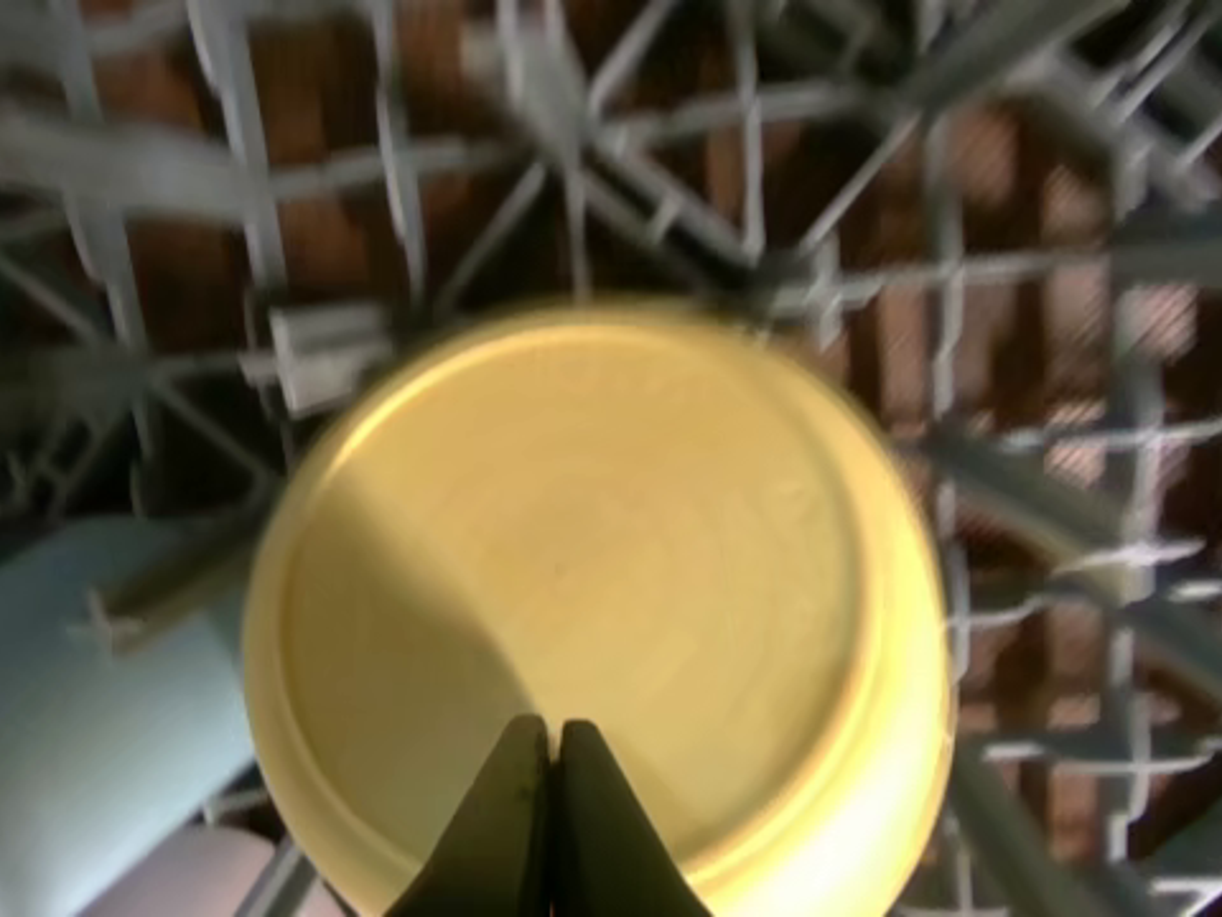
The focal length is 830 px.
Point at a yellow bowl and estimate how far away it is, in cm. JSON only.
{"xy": [596, 533], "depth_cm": 11.7}
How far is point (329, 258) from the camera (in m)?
0.199
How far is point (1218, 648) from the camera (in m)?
0.148
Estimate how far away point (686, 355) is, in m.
0.122
